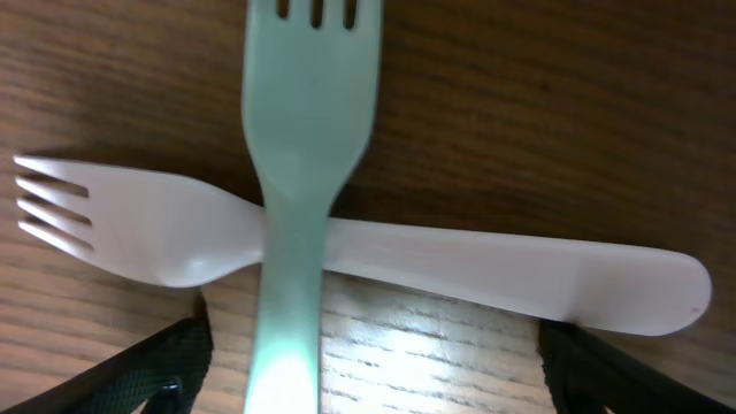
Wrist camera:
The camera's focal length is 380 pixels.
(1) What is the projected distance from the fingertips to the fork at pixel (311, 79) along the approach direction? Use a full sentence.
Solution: Only counting the approach direction, the fork at pixel (311, 79) is forward of the fingertip plane by 6 mm.
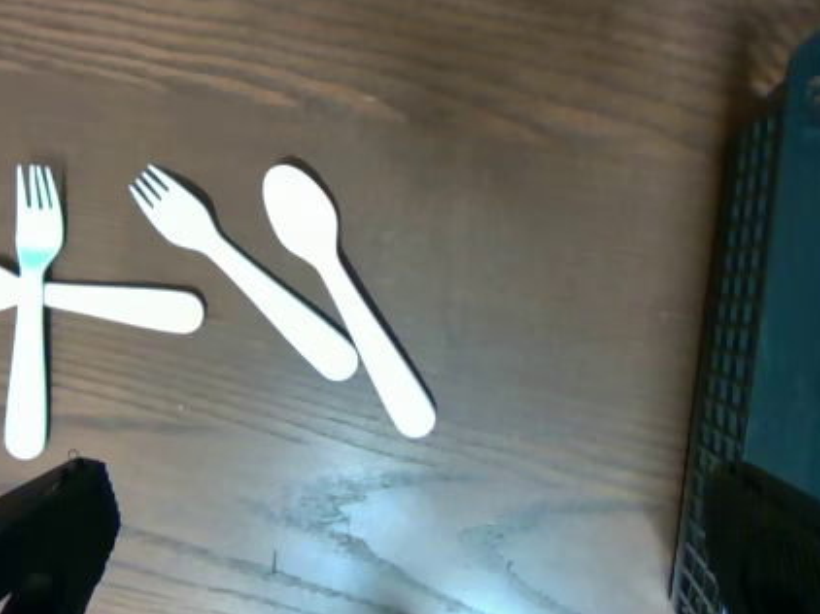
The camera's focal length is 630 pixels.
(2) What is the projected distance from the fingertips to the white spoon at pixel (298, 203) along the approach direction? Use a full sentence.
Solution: Only counting the approach direction, the white spoon at pixel (298, 203) is forward of the fingertip plane by 250 mm.
